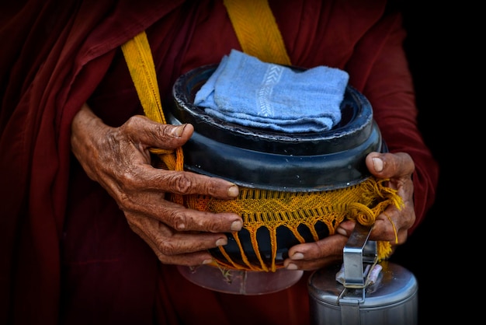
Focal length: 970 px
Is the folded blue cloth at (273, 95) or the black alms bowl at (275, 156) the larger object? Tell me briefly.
The black alms bowl is larger.
